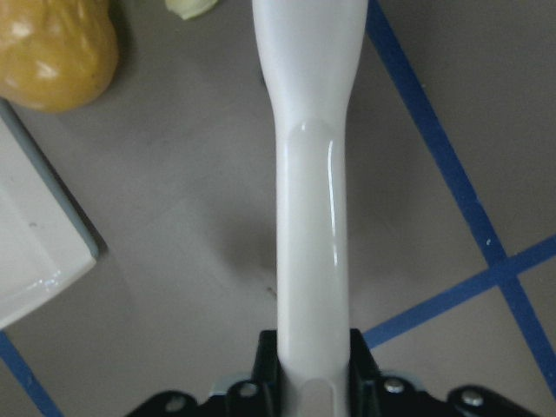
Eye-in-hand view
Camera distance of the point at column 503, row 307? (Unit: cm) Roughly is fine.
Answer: That's 20 cm.
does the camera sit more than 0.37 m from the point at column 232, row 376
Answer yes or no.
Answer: no
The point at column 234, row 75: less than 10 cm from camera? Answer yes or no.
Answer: no
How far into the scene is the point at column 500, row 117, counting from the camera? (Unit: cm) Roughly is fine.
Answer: 18 cm.
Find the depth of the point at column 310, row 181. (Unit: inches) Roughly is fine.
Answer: The point at column 310, row 181 sits about 5 in away.
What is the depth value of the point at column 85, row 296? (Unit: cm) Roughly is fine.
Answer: It's about 20 cm away.
